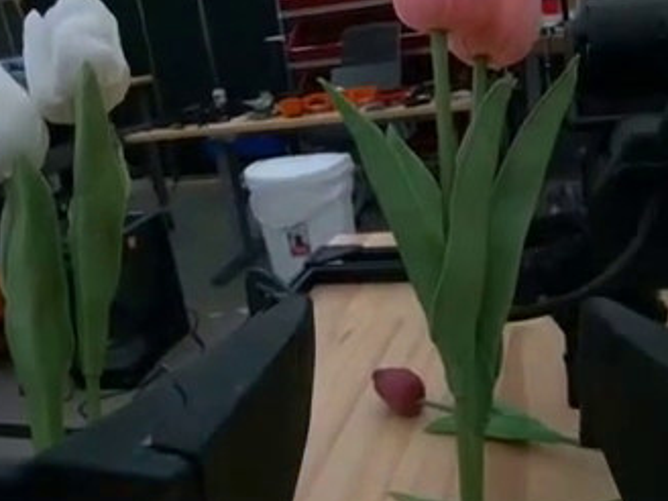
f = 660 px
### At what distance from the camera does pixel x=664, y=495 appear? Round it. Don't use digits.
eight centimetres

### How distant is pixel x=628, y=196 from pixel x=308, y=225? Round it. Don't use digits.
two hundred thirty-eight centimetres

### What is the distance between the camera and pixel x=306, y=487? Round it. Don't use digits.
forty-seven centimetres

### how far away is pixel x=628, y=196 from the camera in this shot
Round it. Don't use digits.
twenty-eight centimetres

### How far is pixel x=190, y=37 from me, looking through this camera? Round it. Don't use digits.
four hundred thirty-two centimetres

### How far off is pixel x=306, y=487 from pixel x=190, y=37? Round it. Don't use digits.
four hundred twenty-five centimetres

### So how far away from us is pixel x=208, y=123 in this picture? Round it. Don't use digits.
three hundred fourteen centimetres

